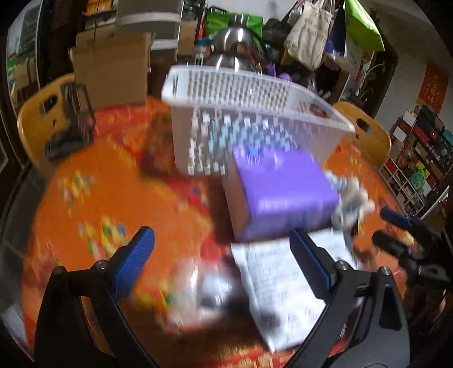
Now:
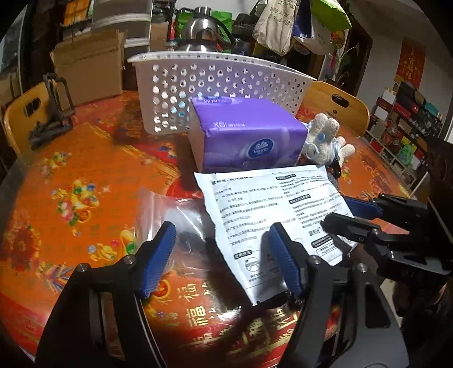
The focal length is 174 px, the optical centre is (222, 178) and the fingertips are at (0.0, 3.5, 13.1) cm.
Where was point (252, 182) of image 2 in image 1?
[280, 258]
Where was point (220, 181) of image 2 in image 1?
[253, 258]
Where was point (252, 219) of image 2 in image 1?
[278, 291]
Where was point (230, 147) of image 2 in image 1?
[270, 224]
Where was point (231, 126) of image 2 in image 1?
[275, 206]
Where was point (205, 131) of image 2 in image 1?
[251, 211]
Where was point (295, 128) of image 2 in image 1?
[329, 199]
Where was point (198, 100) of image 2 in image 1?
[240, 158]
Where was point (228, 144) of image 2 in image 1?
[269, 222]
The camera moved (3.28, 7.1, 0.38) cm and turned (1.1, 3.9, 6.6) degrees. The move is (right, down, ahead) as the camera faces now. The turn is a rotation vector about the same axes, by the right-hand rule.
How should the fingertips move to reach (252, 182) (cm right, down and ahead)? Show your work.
Same point in image 1: (280, 258)
Lens distortion: too large to triangulate
Depth ≈ 16.0 cm
Right of the camera = (x − centre x) × depth / focal length = (252 − 222) × 16.0 / 174 = 2.8 cm
Down from the camera = (y − centre y) × depth / focal length = (182 − 178) × 16.0 / 174 = 0.4 cm
Offset = (right, down, depth) − fingertips = (2.8, 0.4, 16.0) − (0.0, 3.5, 13.1) = (2.8, -3.1, 2.9) cm
Would the fingertips close on that exact spot? no
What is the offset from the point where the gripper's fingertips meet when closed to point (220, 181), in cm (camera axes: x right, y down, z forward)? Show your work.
Same point in image 1: (253, 258)
Lens distortion: too large to triangulate
Depth ≈ 15.9 cm
Right of the camera = (x − centre x) × depth / focal length = (220 − 222) × 15.9 / 174 = -0.2 cm
Down from the camera = (y − centre y) × depth / focal length = (181 − 178) × 15.9 / 174 = 0.3 cm
Offset = (right, down, depth) − fingertips = (-0.2, 0.3, 15.9) − (0.0, 3.5, 13.1) = (-0.2, -3.2, 2.8) cm
Would the fingertips close on that exact spot? no
